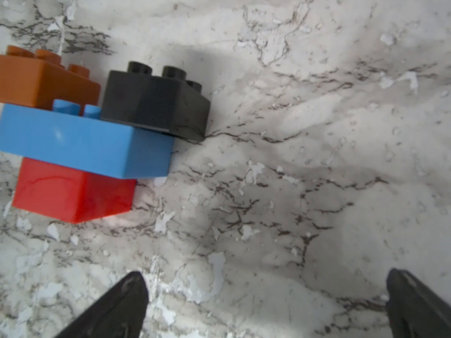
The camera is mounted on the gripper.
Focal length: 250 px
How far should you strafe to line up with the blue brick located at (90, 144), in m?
0.067 meters left
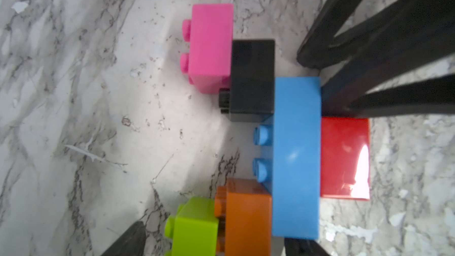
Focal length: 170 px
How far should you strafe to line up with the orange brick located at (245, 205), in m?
0.013 meters right
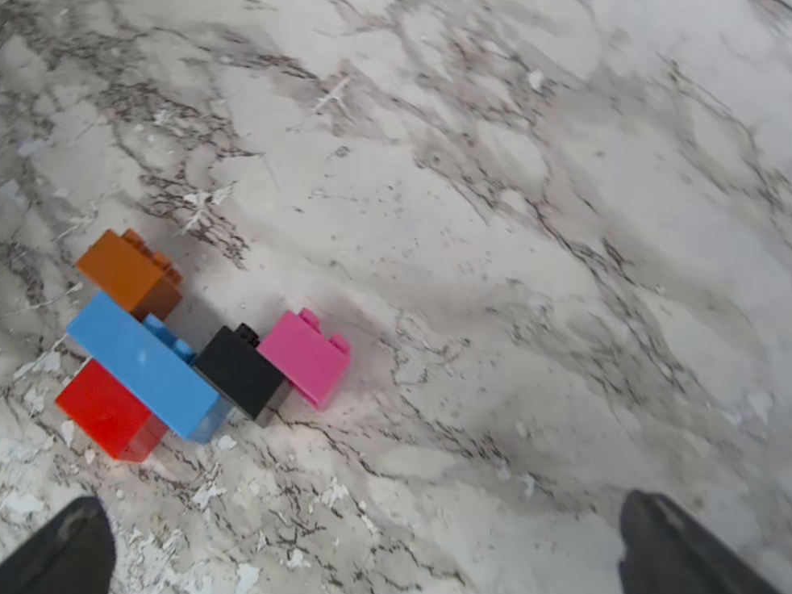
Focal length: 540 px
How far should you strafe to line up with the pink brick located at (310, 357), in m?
0.018 meters left
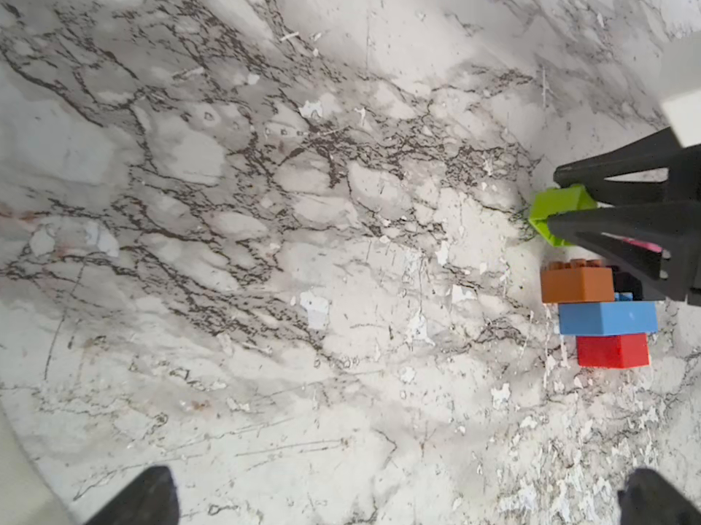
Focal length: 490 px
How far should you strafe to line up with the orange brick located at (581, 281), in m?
0.111 meters right
